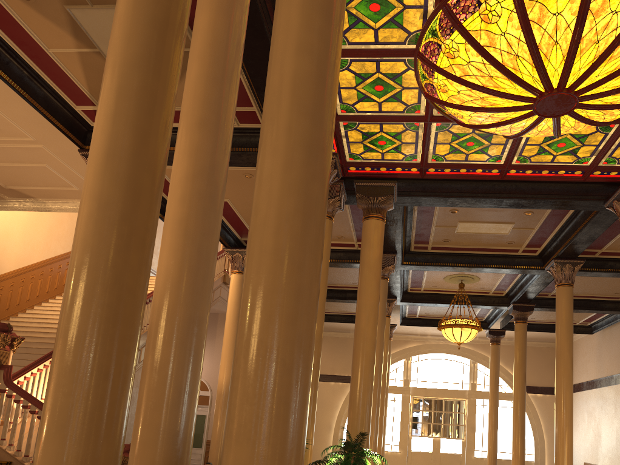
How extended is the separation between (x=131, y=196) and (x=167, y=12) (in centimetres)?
98

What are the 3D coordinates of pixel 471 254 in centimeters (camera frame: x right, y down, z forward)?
(370, 47, 1191)

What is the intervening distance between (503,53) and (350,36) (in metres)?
1.61

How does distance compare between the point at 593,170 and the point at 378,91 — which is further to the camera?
the point at 593,170

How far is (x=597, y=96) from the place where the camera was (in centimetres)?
548

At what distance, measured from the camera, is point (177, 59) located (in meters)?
2.92

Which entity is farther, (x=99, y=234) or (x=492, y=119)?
(x=492, y=119)

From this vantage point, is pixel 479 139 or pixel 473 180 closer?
pixel 479 139

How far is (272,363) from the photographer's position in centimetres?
213

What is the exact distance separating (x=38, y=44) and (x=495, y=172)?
6274mm

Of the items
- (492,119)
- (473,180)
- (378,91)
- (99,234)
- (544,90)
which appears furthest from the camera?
(473,180)

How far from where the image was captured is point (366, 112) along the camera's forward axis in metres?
7.23

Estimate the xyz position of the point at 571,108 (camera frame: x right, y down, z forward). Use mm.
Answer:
(2712, -1288, 5624)

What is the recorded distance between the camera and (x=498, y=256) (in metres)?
11.8

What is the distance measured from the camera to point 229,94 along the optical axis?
3.75m

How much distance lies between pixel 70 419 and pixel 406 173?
716 centimetres

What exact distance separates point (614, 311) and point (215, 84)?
14824 mm

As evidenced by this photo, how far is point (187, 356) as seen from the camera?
311 centimetres

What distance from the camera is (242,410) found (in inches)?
82.2

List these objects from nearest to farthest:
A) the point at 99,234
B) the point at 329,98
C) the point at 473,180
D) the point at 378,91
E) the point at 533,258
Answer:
1. the point at 99,234
2. the point at 329,98
3. the point at 378,91
4. the point at 473,180
5. the point at 533,258

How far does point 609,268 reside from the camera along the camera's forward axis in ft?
37.4

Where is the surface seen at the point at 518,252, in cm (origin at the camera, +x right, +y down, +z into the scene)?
(468, 43, 1163)

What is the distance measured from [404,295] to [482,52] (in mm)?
11032
